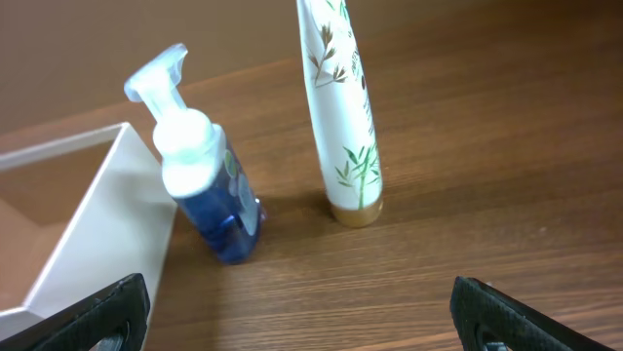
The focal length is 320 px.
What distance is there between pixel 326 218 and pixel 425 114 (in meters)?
0.185

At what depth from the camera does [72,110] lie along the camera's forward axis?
0.610 metres

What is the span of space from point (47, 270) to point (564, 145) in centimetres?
42.2

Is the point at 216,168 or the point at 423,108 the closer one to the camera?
the point at 216,168

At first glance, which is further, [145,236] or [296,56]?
[296,56]

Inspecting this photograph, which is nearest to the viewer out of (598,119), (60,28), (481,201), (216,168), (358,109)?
(358,109)

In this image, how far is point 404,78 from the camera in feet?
1.464

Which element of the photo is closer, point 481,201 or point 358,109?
point 358,109

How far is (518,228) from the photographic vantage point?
250mm

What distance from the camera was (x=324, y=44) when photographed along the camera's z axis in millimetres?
171

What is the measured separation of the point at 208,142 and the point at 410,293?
183mm

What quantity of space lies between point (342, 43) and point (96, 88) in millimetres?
596

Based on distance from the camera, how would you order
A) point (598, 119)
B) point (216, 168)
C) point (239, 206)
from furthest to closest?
point (598, 119), point (239, 206), point (216, 168)

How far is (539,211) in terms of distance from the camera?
257mm

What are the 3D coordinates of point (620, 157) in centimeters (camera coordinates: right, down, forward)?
(27.1, -1.6, 27.8)

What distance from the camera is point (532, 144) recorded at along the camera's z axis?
1.014 feet

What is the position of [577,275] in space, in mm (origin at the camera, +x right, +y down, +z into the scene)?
(182, 68, 217)

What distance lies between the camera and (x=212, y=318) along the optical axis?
25.2cm

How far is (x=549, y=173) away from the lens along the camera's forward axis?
28.2cm

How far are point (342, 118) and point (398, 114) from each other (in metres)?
0.208

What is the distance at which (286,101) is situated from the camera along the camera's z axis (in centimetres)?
46.9

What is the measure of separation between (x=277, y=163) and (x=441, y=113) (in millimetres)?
202

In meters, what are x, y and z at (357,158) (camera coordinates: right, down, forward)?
(0.033, -0.012, 0.227)
